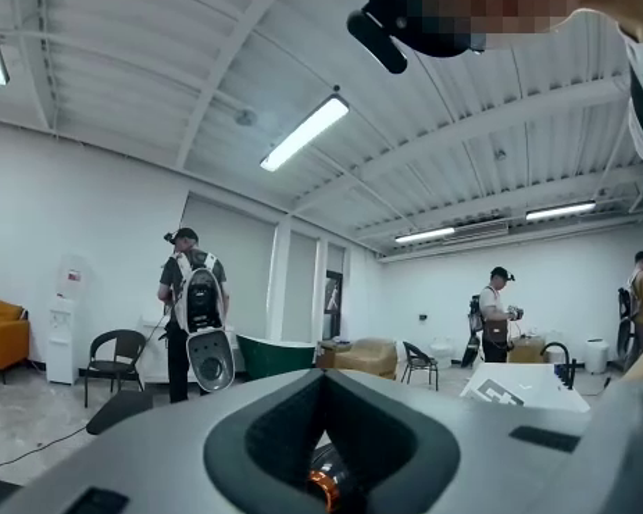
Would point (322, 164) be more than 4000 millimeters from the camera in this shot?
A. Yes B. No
B. No
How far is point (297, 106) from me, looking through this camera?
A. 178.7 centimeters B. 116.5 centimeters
A. 178.7 centimeters
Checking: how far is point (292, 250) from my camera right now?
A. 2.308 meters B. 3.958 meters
B. 3.958 meters
